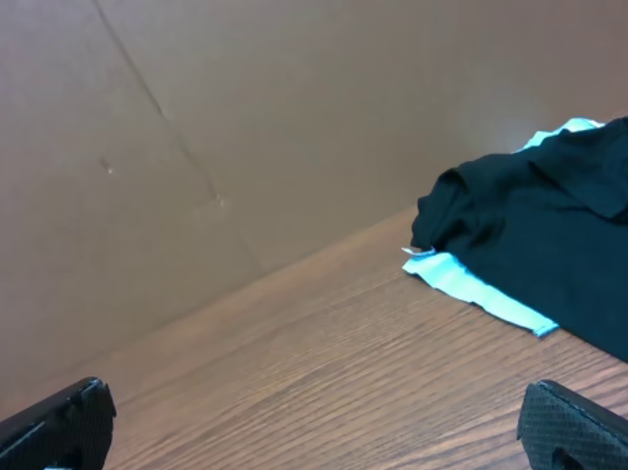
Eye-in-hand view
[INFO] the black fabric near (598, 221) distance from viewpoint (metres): 0.36
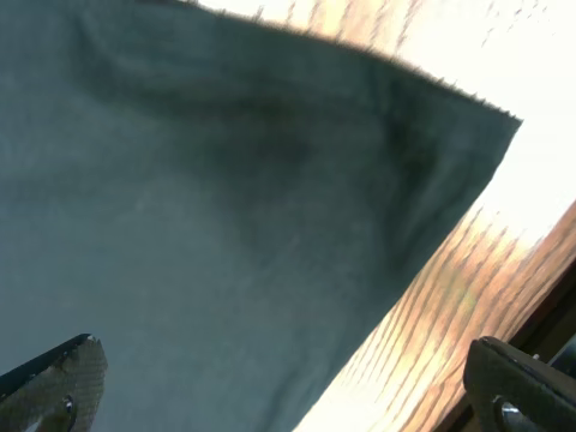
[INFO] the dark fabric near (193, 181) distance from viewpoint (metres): 0.17
